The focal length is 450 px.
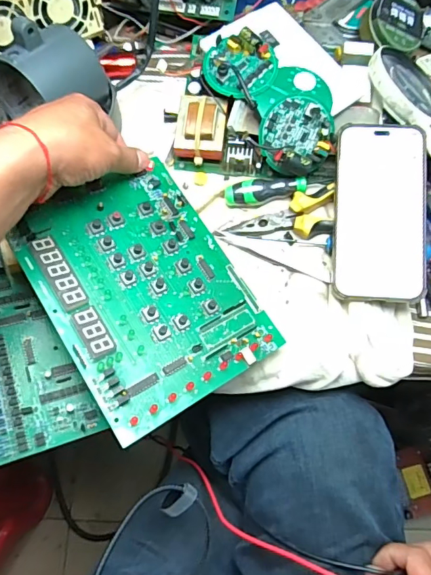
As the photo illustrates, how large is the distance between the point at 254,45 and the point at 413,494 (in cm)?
85.8

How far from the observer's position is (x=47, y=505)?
3.103 ft

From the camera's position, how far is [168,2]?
453 mm

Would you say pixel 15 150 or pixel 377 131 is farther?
pixel 377 131

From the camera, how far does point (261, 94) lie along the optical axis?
1.383 ft

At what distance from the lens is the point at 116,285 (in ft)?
1.188

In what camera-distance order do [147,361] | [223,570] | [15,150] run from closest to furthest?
[15,150], [147,361], [223,570]

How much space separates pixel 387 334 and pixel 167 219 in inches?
8.66

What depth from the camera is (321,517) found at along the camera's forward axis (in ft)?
1.243

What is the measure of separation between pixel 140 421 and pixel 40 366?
0.358 ft

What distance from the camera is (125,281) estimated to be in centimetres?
36.5

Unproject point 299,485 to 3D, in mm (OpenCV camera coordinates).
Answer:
(74, 174, 392)

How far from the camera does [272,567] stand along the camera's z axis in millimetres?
408

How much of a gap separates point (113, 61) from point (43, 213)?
0.681ft

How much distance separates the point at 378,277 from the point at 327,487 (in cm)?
18.4

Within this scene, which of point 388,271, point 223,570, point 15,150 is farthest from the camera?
point 223,570

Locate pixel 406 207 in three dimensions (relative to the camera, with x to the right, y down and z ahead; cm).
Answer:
(17.1, -7.2, 40.0)

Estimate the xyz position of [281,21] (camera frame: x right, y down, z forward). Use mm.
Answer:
(67, -268, 450)

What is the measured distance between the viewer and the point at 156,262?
14.98 inches

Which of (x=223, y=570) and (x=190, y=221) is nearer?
(x=190, y=221)

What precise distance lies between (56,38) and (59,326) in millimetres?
247

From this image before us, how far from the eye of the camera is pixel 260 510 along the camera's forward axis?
41.8 centimetres
